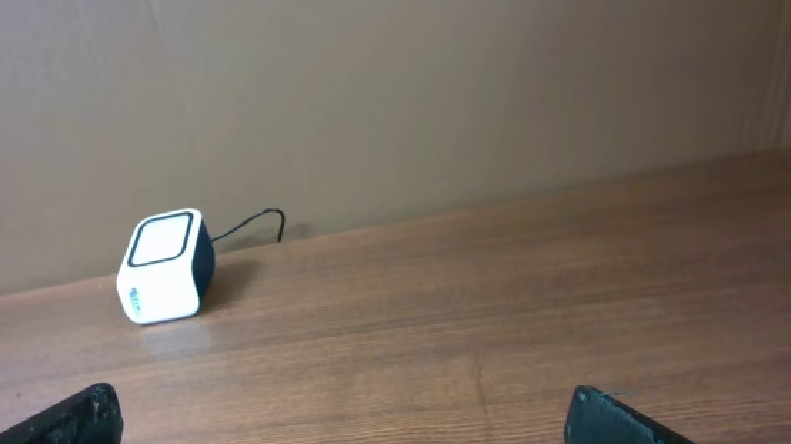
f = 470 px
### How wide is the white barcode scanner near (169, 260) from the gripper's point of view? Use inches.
4.2in

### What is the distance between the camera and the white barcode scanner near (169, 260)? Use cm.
51.1cm

